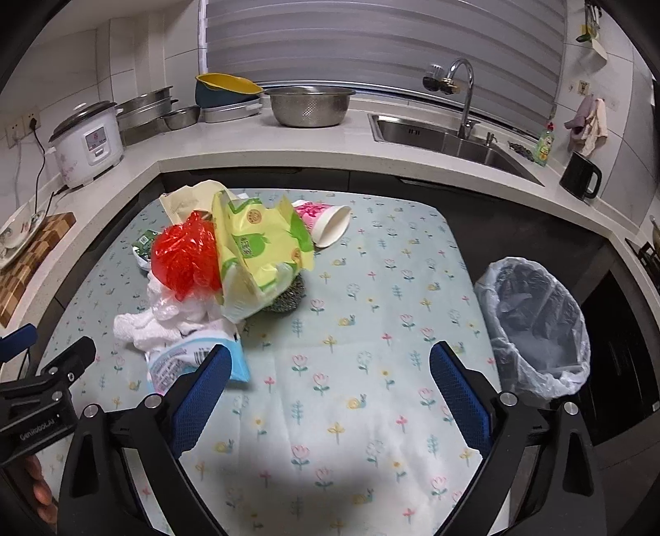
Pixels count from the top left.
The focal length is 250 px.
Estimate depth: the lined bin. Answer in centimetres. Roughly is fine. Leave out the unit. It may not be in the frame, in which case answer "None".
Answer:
41
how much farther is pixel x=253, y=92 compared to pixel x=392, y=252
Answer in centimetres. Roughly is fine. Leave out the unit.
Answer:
33
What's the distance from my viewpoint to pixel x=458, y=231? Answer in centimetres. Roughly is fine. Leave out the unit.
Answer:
63
